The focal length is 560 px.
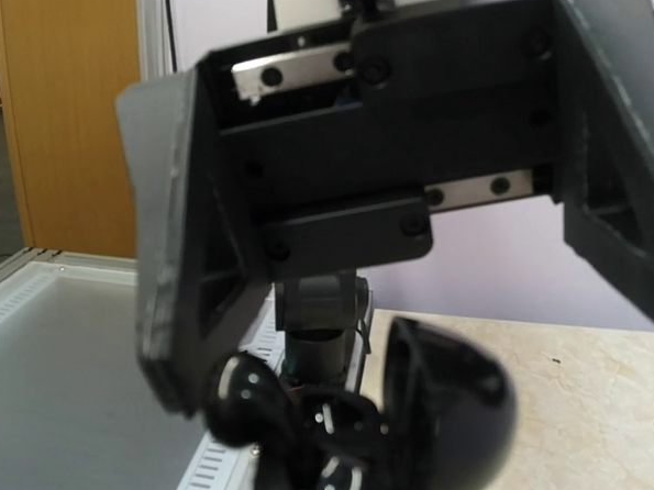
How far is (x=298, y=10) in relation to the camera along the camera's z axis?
0.15 metres

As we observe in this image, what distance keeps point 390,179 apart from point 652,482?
0.47 m

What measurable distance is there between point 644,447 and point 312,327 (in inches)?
13.61

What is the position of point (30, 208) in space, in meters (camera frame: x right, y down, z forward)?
(-0.725, -0.091, 1.268)

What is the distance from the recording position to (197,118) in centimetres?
12.0

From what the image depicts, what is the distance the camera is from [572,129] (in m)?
0.13

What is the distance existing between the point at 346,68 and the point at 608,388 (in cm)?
57.1

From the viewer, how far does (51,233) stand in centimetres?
128.6

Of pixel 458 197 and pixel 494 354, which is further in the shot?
pixel 494 354

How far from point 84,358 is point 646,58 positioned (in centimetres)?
63.2

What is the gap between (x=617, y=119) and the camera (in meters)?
0.10

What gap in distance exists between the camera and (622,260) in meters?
0.11

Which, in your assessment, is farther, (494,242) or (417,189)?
(494,242)

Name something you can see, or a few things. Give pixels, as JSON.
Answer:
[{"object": "open black case", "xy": [434, 418]}]

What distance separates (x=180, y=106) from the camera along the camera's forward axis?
11.9 centimetres

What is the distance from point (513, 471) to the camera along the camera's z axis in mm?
466

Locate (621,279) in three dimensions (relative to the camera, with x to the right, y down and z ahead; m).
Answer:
(0.063, 0.007, 0.111)

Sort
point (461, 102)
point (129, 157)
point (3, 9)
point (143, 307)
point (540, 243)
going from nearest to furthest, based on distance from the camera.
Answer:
point (143, 307)
point (129, 157)
point (461, 102)
point (540, 243)
point (3, 9)
